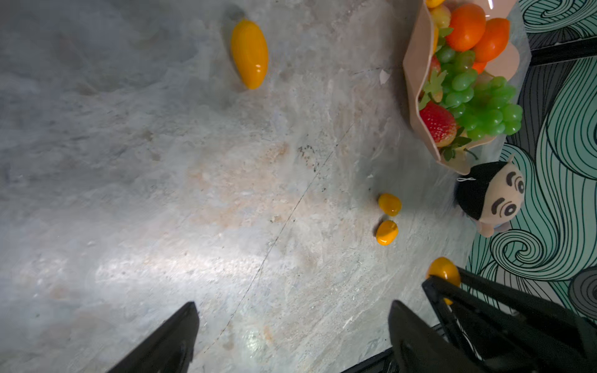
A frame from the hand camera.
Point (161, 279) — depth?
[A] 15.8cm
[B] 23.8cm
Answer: A
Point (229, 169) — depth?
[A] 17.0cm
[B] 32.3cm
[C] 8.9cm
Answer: A
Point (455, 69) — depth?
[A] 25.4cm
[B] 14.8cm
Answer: A
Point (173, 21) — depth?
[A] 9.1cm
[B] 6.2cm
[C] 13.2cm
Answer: C
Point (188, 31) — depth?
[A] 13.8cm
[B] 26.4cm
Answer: A
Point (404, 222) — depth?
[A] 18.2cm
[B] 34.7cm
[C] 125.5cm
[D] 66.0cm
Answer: B
